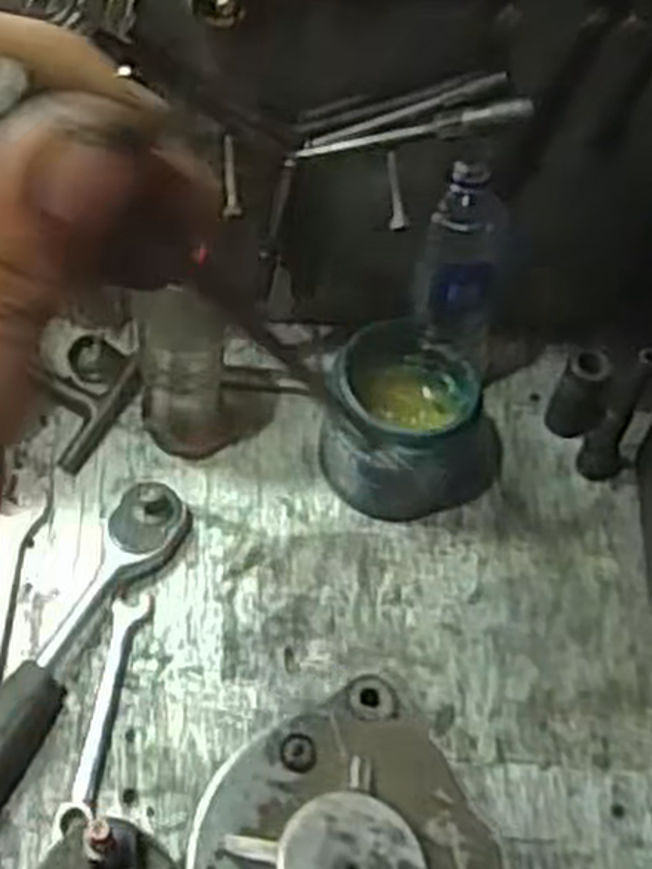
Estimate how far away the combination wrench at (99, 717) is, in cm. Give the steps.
Opposite edges: (137, 598), (72, 824)
Actual span parallel to the image plane ≈ 13.8 cm
Span in pixels = √((137 - 72)² + (824 - 598)²) = 235 px
Focal length ≈ 1140 px
Distance = focal length × actual span / span in pixels = 1140 × 13.8 / 235 = 66.9 cm
